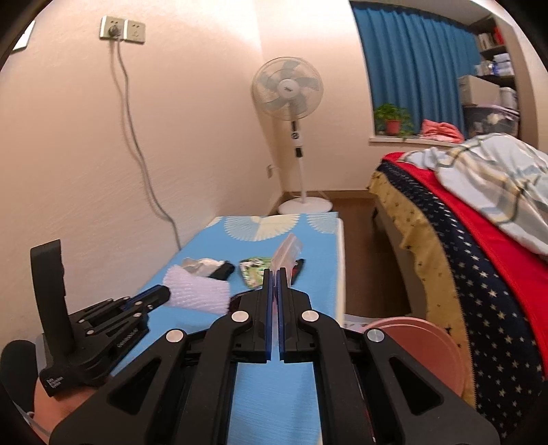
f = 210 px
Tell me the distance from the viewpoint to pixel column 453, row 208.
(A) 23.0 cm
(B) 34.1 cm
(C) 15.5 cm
(B) 34.1 cm

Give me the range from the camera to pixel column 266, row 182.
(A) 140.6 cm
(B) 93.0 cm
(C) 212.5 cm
(A) 140.6 cm

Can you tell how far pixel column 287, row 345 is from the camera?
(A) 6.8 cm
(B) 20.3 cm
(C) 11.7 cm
(A) 6.8 cm

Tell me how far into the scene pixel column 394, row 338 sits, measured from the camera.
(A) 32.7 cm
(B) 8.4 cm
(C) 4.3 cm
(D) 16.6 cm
(A) 32.7 cm

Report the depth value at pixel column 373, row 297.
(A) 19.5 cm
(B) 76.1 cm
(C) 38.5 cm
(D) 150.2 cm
(B) 76.1 cm

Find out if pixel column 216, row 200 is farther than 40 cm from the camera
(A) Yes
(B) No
(A) Yes

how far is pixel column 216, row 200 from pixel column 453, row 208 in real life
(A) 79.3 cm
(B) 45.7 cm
(A) 79.3 cm

